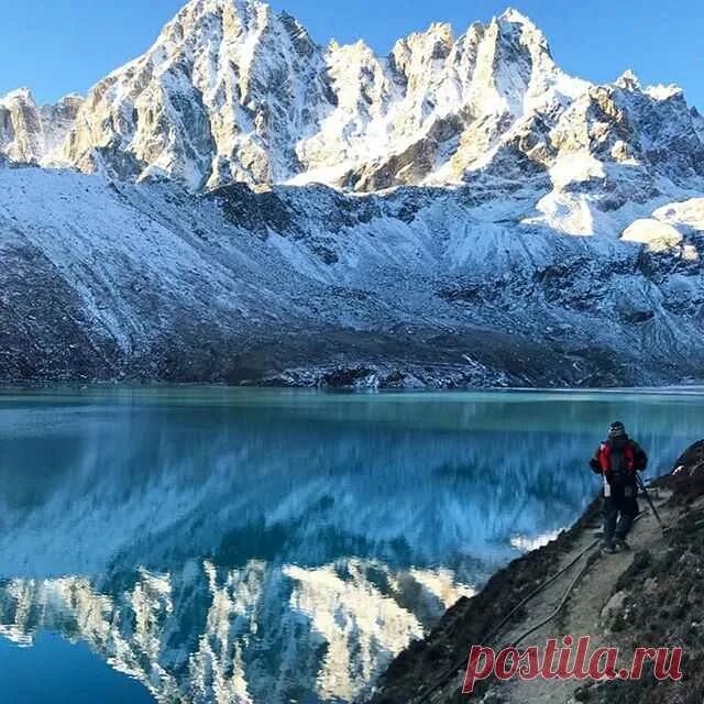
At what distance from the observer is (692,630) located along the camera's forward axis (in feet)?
43.2

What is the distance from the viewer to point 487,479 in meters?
46.7

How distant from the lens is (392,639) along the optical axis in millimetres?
20578

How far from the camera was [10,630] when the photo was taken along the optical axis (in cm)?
2081

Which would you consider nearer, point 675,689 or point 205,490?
point 675,689

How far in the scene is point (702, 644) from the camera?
41.2 feet

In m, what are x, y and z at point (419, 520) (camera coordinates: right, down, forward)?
(2.99, 7.46, 35.59)

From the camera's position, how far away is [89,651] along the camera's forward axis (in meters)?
19.7

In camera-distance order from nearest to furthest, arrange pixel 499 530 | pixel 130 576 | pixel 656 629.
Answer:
1. pixel 656 629
2. pixel 130 576
3. pixel 499 530

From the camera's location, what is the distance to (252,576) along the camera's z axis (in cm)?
2661

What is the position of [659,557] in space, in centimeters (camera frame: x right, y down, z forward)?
(671, 447, 1756)

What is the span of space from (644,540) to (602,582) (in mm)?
3111

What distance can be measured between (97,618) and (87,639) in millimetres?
1517

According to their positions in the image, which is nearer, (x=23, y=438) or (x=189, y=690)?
(x=189, y=690)

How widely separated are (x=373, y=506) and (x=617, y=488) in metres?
20.6

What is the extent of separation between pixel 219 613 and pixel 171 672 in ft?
13.3

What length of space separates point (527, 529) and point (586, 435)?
37885 millimetres

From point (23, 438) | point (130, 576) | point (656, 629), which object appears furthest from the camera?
point (23, 438)

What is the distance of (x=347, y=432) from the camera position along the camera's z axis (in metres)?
68.9

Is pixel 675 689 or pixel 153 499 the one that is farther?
pixel 153 499

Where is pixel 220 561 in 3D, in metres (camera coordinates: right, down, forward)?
(-4.65, 7.41, 28.48)

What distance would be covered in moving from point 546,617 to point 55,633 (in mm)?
12423

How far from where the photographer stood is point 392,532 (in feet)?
109
